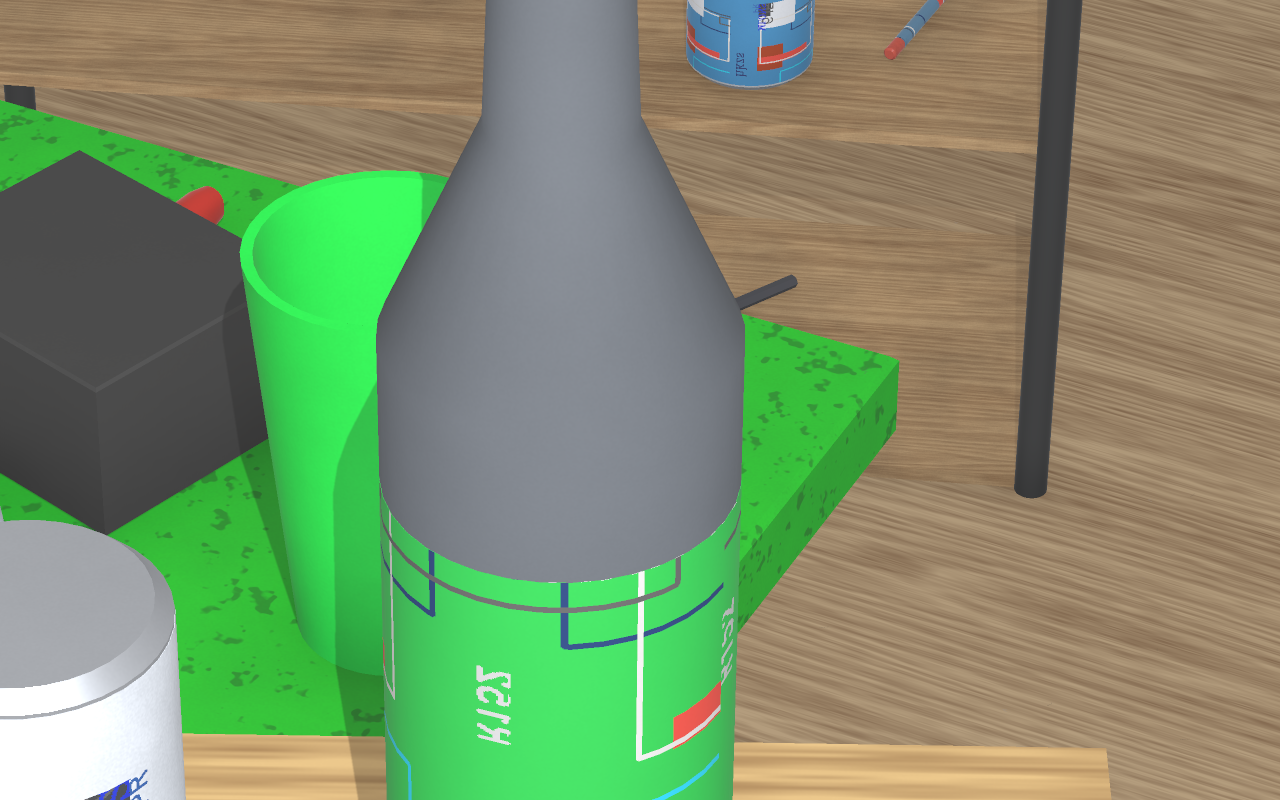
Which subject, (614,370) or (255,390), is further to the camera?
(255,390)

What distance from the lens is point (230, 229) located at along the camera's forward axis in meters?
1.39

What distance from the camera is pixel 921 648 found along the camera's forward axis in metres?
2.54

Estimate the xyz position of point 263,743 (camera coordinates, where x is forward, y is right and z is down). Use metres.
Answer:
(1.204, -0.091, 0.083)

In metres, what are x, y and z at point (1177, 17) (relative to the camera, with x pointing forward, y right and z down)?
(3.053, 0.330, -0.235)

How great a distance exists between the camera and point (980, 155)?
2.92 meters

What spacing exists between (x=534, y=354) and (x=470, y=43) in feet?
5.33

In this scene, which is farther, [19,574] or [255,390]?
[255,390]

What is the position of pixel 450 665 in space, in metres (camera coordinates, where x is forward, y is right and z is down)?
(1.034, -0.039, 0.055)

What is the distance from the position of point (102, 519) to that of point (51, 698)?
0.25 metres

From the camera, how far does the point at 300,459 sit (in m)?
1.19

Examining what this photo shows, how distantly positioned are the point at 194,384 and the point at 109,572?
0.22 meters

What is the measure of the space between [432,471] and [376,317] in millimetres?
226

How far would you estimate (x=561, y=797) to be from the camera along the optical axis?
1045mm

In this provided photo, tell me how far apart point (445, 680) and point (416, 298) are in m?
0.09

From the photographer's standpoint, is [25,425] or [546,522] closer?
[546,522]

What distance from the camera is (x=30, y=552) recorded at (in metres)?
1.06

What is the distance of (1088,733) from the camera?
2490 millimetres

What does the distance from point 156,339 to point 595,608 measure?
0.917 feet

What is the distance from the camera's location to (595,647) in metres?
1.02

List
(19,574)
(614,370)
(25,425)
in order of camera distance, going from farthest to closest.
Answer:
1. (25,425)
2. (19,574)
3. (614,370)

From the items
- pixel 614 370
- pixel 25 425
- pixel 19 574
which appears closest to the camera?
pixel 614 370

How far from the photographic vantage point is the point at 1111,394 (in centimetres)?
272.8
